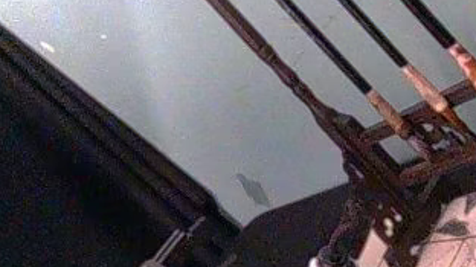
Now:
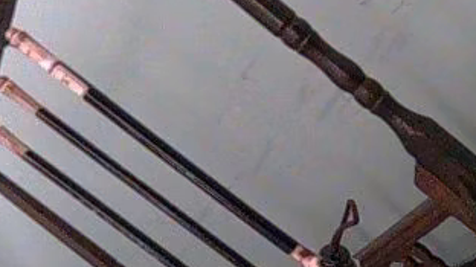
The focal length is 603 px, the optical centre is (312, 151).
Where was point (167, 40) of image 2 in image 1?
out of view
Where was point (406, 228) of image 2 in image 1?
out of view
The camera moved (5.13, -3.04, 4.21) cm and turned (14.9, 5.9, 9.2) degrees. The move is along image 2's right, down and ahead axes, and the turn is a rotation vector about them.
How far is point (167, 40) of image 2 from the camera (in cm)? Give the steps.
Match in image 1: out of view, so can't triangulate
Depth by eye ≈ 43.6 cm
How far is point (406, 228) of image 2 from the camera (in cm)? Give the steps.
Match in image 1: out of view, so can't triangulate
Depth by eye ≈ 29.8 cm
